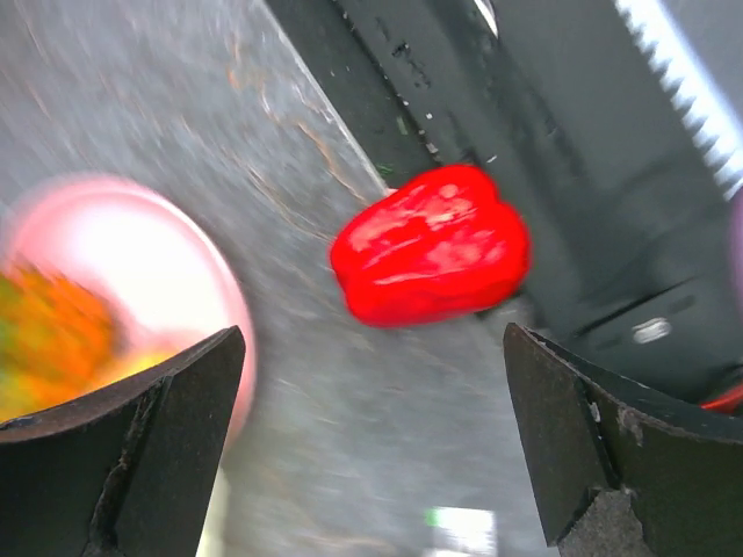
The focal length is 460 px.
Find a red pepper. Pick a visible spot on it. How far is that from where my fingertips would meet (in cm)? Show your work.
Where the fingertips would meet: pixel (373, 337), depth ≈ 14.9 cm
Red pepper: pixel (437, 252), depth ≈ 20.1 cm
Ahead = object depth - fingertip depth = 20.1 - 14.9 = 5.2 cm
Right of the fingertips ≈ 2.8 cm
Down from the fingertips ≈ -3.1 cm
Distance = sqrt(ahead^2 + right^2 + down^2) = sqrt(5.2^2 + 2.8^2 + (-3.1)^2) = 6.7 cm
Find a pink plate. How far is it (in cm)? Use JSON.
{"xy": [105, 231], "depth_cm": 30.6}
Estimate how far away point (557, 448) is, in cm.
10.5
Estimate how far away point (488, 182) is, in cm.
21.0
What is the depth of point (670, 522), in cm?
6.6
